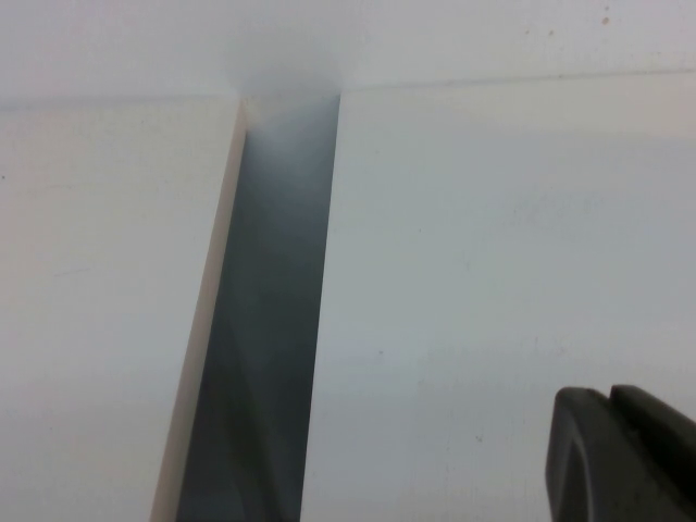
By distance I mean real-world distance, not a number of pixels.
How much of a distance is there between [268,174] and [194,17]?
0.546ft

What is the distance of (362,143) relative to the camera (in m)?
0.54

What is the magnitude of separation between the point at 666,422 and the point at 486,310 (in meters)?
0.33

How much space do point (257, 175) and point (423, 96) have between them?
182 mm

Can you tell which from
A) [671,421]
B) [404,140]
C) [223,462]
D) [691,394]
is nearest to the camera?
[671,421]

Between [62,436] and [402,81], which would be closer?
[62,436]

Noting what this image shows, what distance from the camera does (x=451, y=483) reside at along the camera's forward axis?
35.6 centimetres

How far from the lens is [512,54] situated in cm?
53.6

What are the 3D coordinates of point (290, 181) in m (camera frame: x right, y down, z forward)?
(-0.053, -0.094, 0.653)

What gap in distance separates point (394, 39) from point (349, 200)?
141 mm

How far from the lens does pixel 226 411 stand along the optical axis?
32.25 inches

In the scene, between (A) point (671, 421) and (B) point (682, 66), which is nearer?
(A) point (671, 421)

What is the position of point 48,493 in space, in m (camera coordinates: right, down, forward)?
(-0.165, 0.121, 0.371)

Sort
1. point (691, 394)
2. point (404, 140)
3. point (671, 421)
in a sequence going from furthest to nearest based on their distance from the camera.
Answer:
point (404, 140) → point (691, 394) → point (671, 421)

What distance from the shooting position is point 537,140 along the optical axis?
1.712ft

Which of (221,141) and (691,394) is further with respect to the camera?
(221,141)

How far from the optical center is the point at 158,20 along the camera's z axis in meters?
0.53

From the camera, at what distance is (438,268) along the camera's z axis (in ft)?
1.47

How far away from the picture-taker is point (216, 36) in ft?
1.77

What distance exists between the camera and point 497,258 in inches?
17.72

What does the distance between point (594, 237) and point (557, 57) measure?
0.560 ft

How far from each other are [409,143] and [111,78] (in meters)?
0.27

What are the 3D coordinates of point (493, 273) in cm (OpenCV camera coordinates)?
(10.0, -0.2, 44.2)
